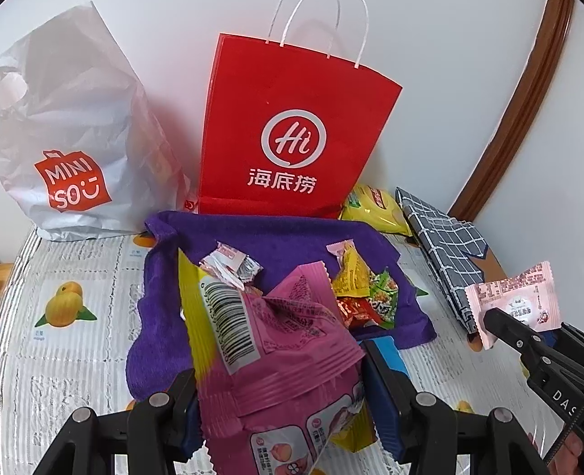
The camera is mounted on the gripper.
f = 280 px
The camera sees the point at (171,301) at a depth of 267mm.
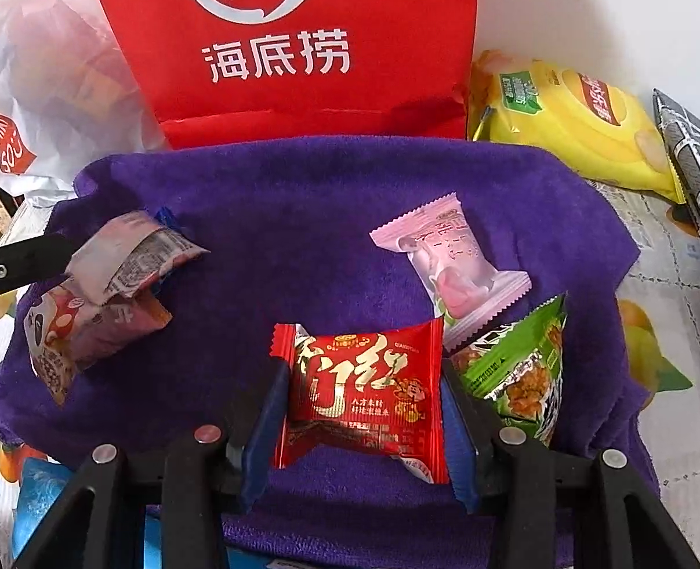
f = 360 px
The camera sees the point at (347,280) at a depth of 187mm.
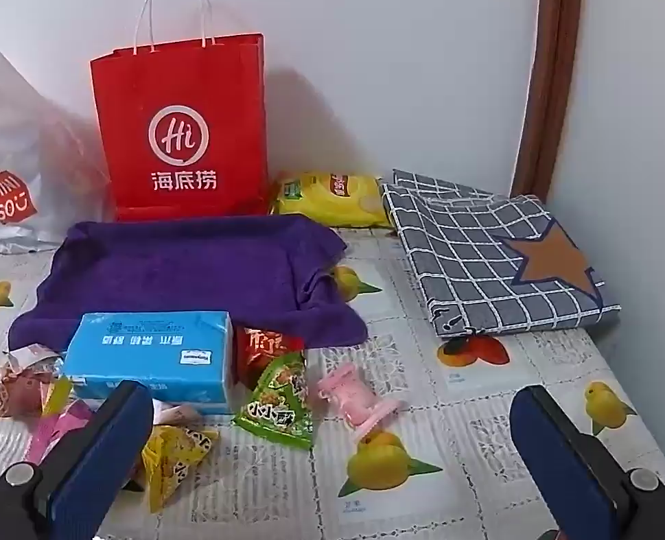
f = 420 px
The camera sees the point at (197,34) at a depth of 545mm.
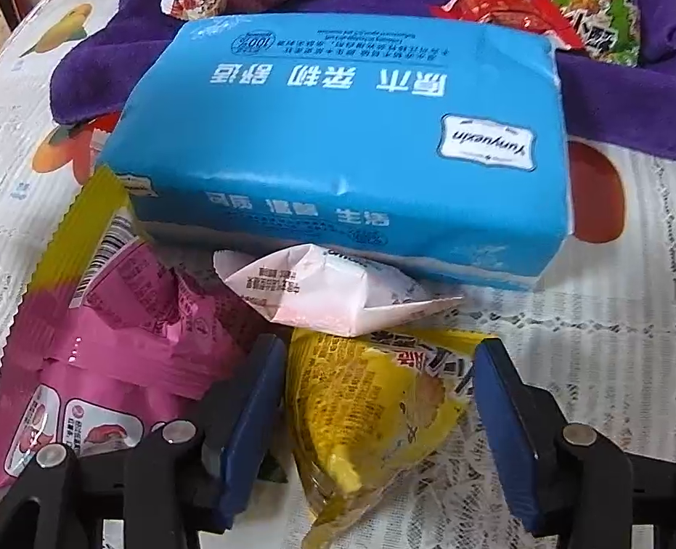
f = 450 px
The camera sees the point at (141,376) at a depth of 101mm.
